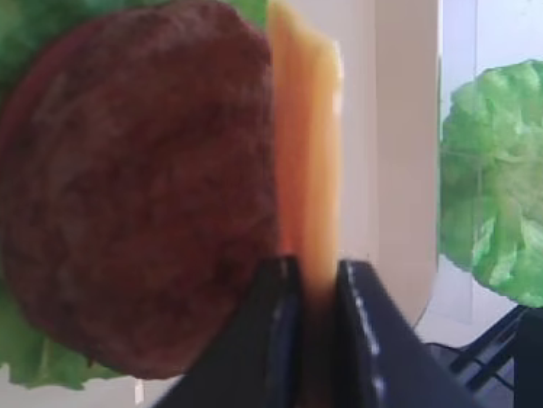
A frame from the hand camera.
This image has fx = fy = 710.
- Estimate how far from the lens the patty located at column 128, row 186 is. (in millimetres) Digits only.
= 158
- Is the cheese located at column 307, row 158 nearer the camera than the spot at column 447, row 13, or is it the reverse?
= cheese located at column 307, row 158
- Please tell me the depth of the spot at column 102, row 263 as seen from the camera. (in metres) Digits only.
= 0.158
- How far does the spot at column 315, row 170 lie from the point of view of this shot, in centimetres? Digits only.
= 10.2
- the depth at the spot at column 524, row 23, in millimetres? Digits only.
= 361
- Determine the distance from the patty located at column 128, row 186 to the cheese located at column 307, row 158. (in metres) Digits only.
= 0.067
